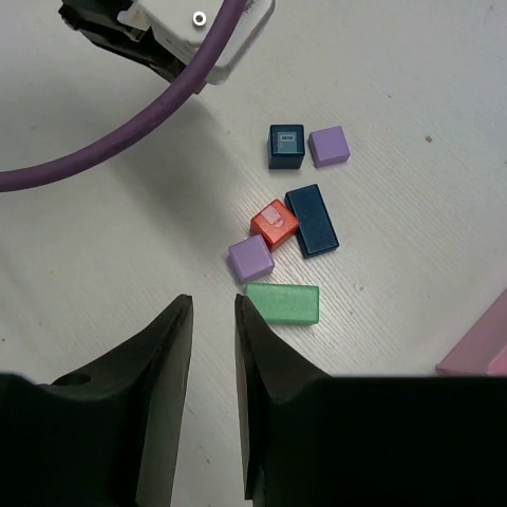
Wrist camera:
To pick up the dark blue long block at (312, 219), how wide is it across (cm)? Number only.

2.8

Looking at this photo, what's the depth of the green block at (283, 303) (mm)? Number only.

328

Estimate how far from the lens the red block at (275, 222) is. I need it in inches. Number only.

13.4

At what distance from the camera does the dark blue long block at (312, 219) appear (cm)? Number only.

35.6

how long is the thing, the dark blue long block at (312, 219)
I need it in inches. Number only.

2.4

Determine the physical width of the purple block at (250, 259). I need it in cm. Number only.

3.4

